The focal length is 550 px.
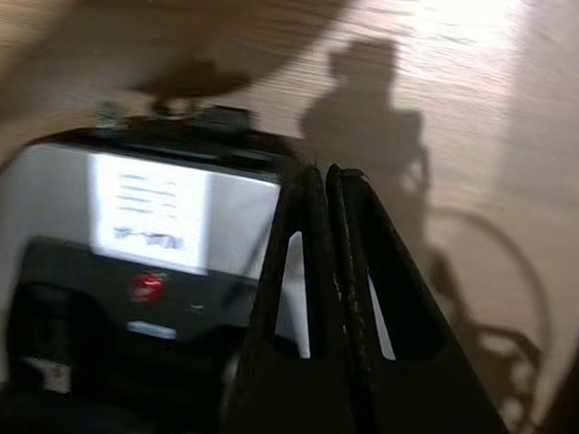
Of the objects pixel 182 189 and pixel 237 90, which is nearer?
pixel 182 189

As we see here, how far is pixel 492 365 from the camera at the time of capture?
0.772 m

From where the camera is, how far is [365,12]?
2.204ft

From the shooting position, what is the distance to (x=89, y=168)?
51.4 centimetres

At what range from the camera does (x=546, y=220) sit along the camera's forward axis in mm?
700

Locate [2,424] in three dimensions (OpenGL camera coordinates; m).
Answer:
(-0.217, -0.157, -0.407)

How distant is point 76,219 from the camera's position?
0.536 metres

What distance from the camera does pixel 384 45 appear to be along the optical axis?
0.679 metres

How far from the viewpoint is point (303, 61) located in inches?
27.81

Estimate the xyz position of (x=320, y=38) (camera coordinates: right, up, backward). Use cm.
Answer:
(3.8, 22.8, -69.2)

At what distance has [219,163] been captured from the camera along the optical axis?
0.497 m

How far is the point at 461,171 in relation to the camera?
70.6 centimetres

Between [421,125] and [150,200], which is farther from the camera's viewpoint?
[421,125]

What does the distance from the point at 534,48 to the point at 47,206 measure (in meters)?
0.570

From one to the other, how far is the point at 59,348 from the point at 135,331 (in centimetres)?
9.5

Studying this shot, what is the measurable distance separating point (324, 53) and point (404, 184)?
0.199 m

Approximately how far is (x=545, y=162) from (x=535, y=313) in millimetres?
202

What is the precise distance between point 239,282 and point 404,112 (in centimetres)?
33.0

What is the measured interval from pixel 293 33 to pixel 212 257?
0.337m

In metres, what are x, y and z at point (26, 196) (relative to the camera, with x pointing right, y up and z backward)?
(-0.266, 0.020, -0.539)

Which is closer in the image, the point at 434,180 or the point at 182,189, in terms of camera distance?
the point at 182,189
